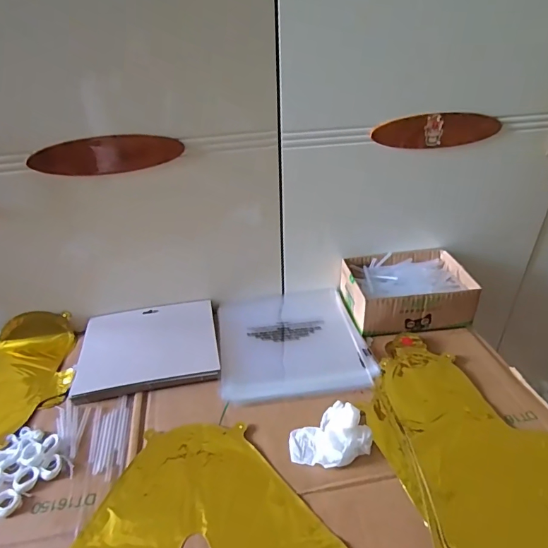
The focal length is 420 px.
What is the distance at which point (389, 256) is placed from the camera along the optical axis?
70.9cm

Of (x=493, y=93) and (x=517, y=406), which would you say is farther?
(x=493, y=93)

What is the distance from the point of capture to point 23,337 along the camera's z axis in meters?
0.683

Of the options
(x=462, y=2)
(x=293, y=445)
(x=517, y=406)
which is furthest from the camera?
(x=462, y=2)

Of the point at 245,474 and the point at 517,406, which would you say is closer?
the point at 245,474

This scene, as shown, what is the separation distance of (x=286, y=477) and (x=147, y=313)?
1.155ft

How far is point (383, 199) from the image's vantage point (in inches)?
27.95

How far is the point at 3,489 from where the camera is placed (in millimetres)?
457

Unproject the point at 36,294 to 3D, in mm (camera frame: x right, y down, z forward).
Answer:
(-387, 34, 686)

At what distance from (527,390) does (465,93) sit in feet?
1.504

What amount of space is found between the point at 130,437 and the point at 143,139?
37.5 cm

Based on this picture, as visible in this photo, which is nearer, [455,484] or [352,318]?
[455,484]

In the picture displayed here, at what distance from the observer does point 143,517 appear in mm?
431

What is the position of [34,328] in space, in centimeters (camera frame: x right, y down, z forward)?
(-39.3, 9.0, 69.1)

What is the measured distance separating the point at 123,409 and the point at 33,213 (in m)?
0.315

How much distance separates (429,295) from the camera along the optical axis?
2.053 feet

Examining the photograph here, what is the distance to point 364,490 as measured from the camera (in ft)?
1.475

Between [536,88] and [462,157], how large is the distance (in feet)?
0.444

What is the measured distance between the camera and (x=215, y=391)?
56.4 centimetres

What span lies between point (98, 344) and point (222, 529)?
1.110 feet

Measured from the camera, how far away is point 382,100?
713 mm

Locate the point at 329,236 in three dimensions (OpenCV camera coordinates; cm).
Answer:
(9.6, -6.5, 73.3)

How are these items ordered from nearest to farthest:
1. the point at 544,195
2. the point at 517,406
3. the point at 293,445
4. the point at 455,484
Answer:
the point at 455,484 → the point at 293,445 → the point at 517,406 → the point at 544,195
